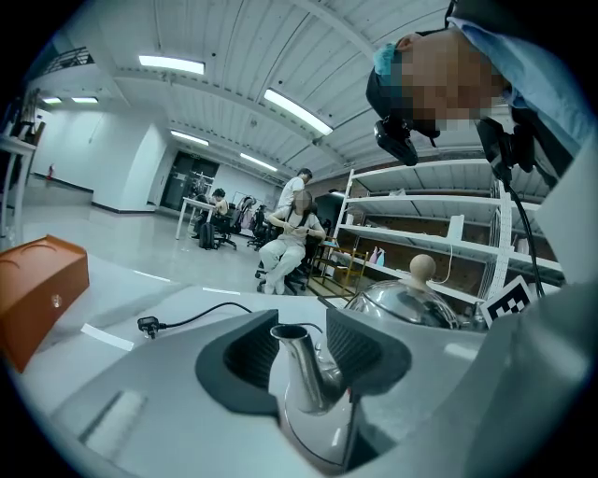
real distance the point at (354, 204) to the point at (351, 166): 1.29 m.
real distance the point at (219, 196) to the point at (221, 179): 2.17 m.
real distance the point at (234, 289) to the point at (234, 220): 1.73 m.
